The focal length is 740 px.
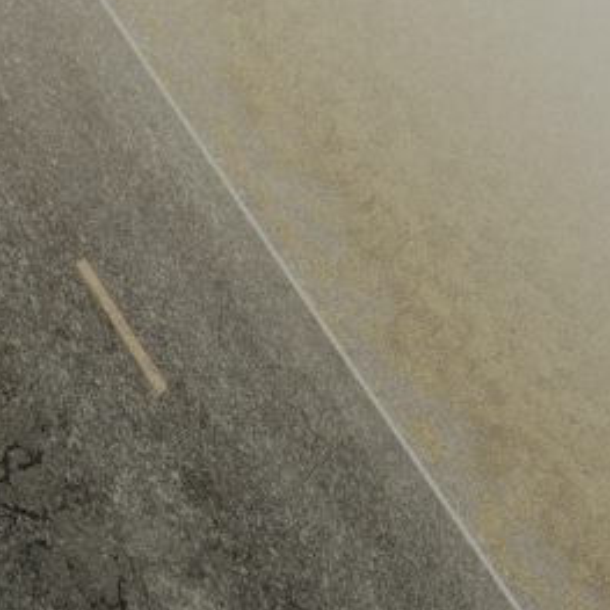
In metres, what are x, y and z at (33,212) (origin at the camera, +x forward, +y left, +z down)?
(8.09, 3.11, -1.08)

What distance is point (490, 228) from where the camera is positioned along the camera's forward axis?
18.1 m

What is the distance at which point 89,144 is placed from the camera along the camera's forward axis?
9.30 m

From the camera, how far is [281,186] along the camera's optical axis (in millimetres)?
12761

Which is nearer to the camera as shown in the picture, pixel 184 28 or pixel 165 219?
pixel 165 219

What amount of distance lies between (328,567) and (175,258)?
4113 mm

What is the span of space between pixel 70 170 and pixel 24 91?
123 centimetres

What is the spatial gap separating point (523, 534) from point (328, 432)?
462cm

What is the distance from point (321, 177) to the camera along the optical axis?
1353 cm

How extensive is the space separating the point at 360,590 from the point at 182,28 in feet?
31.4

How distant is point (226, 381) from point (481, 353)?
260 inches

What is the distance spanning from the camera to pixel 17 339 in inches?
284

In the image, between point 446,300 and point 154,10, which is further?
point 446,300

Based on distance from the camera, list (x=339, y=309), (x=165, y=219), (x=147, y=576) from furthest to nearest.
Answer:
(x=339, y=309) → (x=165, y=219) → (x=147, y=576)

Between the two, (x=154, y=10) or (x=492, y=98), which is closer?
(x=154, y=10)

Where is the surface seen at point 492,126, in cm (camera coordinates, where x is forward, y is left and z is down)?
(2184, -527, -524)

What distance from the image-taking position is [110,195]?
914 cm

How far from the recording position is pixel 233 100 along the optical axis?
13.0m

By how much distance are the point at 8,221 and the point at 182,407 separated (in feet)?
9.31

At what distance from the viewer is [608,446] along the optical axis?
1571 cm

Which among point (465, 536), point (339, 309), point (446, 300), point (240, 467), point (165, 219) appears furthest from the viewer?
point (446, 300)

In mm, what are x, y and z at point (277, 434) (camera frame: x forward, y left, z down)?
(9348, 397, 1553)

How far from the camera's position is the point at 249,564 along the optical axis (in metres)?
8.08
